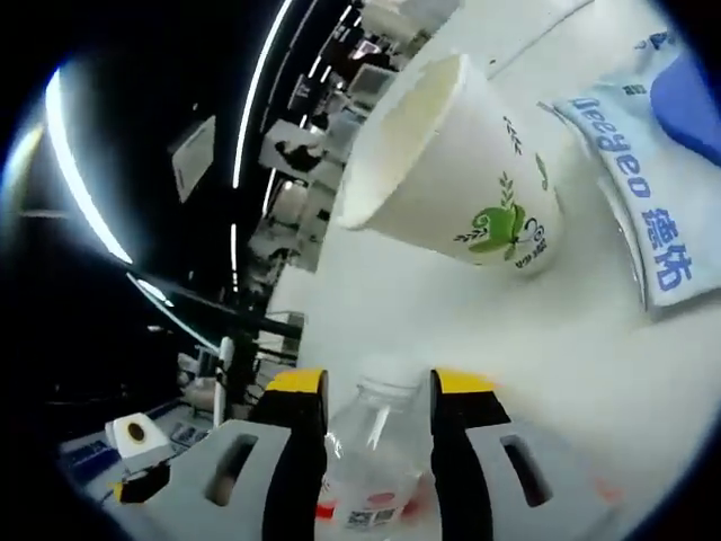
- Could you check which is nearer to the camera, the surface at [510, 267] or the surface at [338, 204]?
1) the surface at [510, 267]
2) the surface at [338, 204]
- 1
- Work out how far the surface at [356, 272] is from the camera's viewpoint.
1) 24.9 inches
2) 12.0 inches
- 2
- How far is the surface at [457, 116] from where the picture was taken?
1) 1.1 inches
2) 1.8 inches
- 2
